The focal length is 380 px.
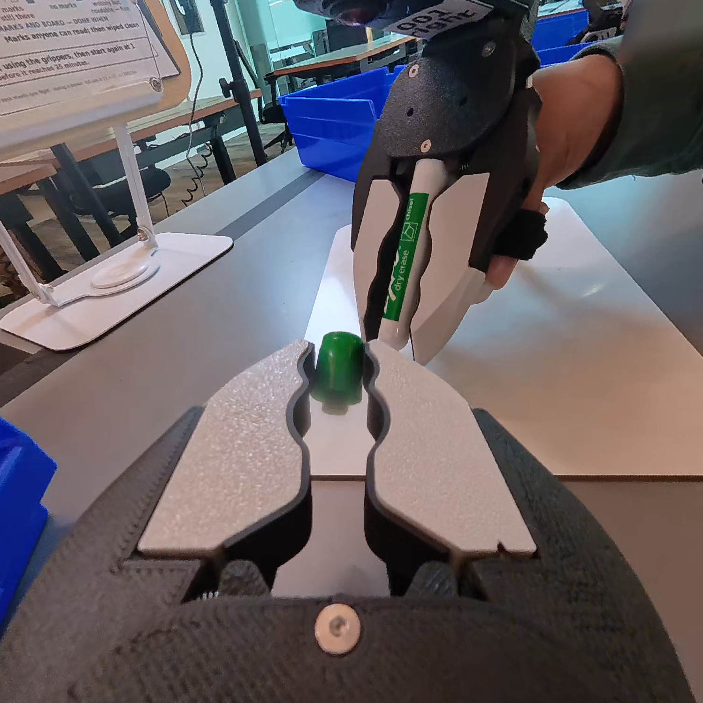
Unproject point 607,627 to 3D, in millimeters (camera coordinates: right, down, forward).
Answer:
(36, 39, 53)

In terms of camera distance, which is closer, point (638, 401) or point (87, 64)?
point (638, 401)

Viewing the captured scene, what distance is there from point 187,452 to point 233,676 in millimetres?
46

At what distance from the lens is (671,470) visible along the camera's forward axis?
0.164 m

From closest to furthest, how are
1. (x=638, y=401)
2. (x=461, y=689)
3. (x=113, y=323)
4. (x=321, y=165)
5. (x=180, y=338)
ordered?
1. (x=461, y=689)
2. (x=638, y=401)
3. (x=180, y=338)
4. (x=113, y=323)
5. (x=321, y=165)

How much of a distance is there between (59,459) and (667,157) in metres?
0.399

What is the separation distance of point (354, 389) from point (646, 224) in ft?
1.105

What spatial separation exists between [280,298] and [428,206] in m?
0.177

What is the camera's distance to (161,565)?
0.058 metres

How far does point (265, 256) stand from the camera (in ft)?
1.361

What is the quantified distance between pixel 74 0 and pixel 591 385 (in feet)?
1.626

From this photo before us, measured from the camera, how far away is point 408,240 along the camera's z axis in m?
0.197

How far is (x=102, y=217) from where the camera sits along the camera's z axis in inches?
54.40

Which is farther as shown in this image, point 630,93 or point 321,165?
point 321,165

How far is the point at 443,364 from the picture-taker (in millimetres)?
236

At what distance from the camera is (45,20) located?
1.014 feet

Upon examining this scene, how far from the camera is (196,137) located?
1903 mm

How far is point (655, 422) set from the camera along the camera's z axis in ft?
0.598

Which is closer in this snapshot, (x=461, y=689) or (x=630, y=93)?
(x=461, y=689)

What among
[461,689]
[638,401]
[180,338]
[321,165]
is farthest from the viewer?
[321,165]

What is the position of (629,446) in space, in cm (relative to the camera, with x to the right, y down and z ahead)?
(12.6, 4.4, 17.5)

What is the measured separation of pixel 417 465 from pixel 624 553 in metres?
0.122

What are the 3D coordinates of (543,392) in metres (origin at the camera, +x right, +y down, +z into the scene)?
(0.103, 0.023, 0.207)
